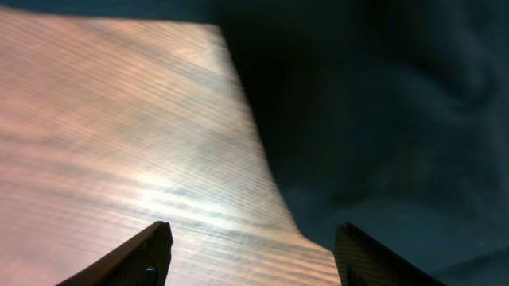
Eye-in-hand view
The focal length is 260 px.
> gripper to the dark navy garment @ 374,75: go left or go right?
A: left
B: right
B: right
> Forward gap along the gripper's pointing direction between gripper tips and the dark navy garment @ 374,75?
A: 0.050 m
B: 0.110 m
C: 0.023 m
B: 0.110 m
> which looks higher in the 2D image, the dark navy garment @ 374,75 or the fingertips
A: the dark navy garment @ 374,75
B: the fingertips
A: the dark navy garment @ 374,75
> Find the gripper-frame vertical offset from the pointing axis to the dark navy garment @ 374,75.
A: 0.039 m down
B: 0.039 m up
B: 0.039 m up
